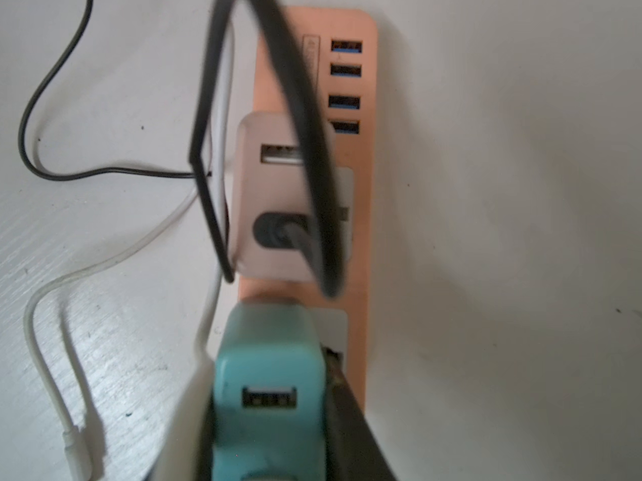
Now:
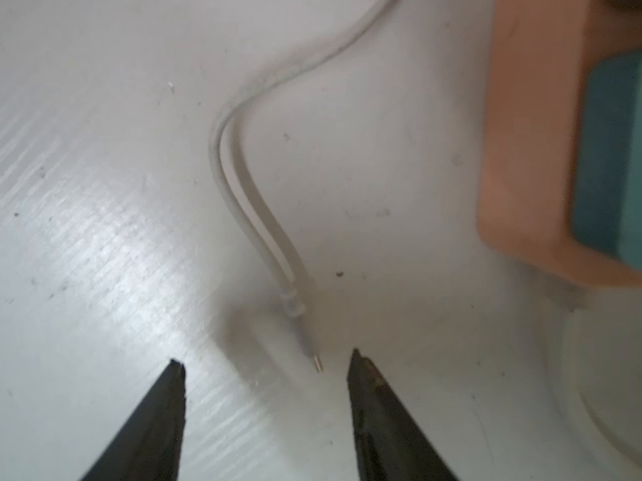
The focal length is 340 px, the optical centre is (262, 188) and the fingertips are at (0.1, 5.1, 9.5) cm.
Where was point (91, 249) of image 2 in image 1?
out of view
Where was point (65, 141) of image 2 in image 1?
out of view
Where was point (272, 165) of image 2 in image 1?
[87, 326]
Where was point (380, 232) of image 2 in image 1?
[160, 382]
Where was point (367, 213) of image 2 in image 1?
[151, 366]
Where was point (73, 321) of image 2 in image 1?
out of view
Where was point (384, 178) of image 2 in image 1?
[165, 340]
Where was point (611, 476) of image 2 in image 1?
out of view
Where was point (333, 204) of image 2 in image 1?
[127, 357]
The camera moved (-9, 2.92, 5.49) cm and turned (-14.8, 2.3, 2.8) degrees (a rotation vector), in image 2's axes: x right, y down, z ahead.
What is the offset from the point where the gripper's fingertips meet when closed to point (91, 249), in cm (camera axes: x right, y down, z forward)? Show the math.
In image 1: out of view, so can't triangulate
Depth by eye ≈ 11.1 cm
Right of the camera ≈ -5.6 cm
Down from the camera ≈ 1.8 cm
Offset = (right, down, depth) − fingertips = (-5.6, 1.8, 11.1) − (0.1, 5.1, 9.5) = (-5.7, -3.3, 1.6) cm
Between the fingers? no
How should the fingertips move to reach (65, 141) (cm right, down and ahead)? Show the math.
In image 1: out of view, so can't triangulate
Depth by eye ≈ 10.6 cm
Right of the camera = (x − centre x) × depth ÷ focal length = (65 − 262) × 10.6 ÷ 340 = -6.1 cm
Down from the camera = (y − centre y) × depth ÷ focal length = (141 − 188) × 10.6 ÷ 340 = -1.5 cm
Offset = (right, down, depth) − fingertips = (-6.1, -1.5, 10.6) − (0.1, 5.1, 9.5) = (-6.2, -6.6, 1.1) cm
Between the fingers? no
